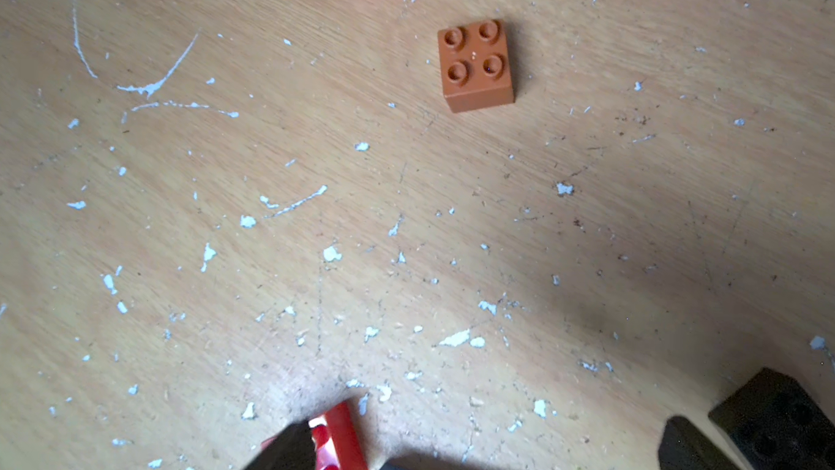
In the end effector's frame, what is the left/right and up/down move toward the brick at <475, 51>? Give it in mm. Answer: left: 2 / up: 63
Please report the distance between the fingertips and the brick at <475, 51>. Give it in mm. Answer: 149
